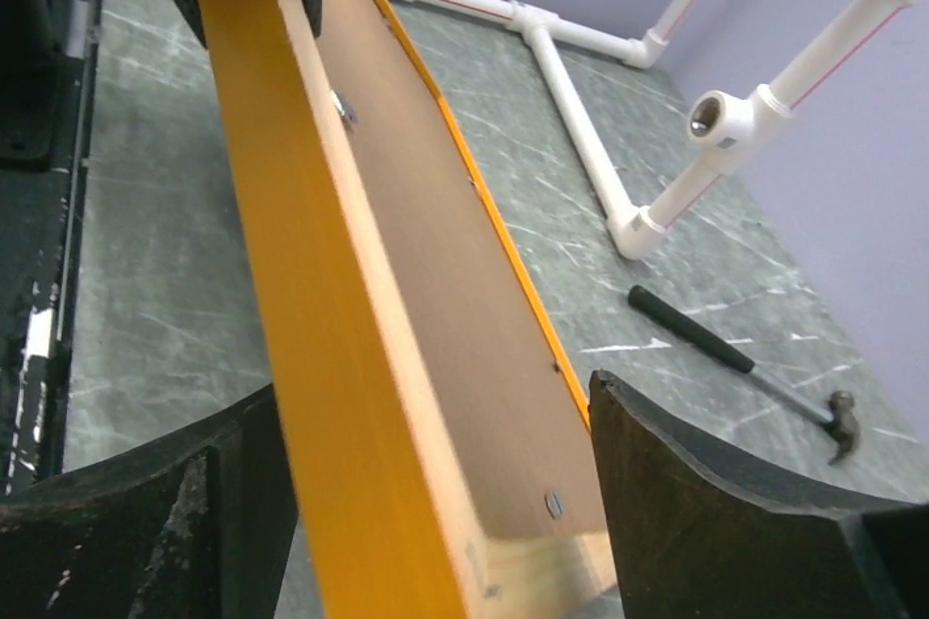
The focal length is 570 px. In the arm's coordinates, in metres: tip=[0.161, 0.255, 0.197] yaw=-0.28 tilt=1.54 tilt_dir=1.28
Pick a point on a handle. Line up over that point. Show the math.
Handle: pixel (643, 301)
Where the gripper would land: (316, 563)
Gap right in the image: about 0.239 m
Gap up in the image: about 0.238 m
Image right, in the arm's axes = (cos(yaw), sin(yaw)) = (cos(-0.28), sin(-0.28)) = (0.961, -0.276)
Image up, in the arm's axes = (-sin(yaw), cos(yaw)) = (0.276, 0.961)
Move = gap right * image right + gap up * image up = 0.239 * (0.961, -0.276) + 0.238 * (0.276, 0.961) = (0.295, 0.163) m
Target = tip + move = (0.161, 0.255) + (0.295, 0.163) = (0.456, 0.418) m
Distance to move = sqrt(0.295^2 + 0.163^2) = 0.337 m
Lined up to begin with (within 0.02 m)? 0.337 >= 0.02, so no
